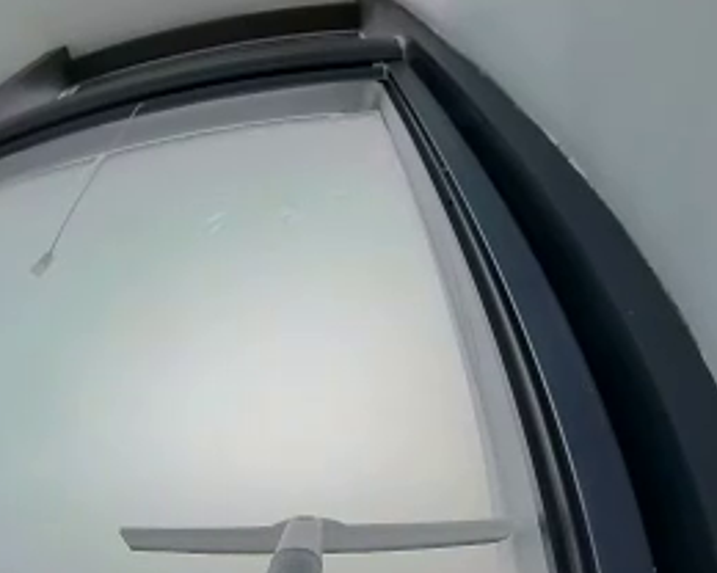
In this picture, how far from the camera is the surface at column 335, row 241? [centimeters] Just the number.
44.8
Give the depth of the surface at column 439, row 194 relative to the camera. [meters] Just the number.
0.411
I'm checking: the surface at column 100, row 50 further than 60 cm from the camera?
Yes
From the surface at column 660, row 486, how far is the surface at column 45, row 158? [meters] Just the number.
0.876
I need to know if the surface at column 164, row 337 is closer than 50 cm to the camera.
Yes
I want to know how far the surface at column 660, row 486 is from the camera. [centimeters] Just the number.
16.8
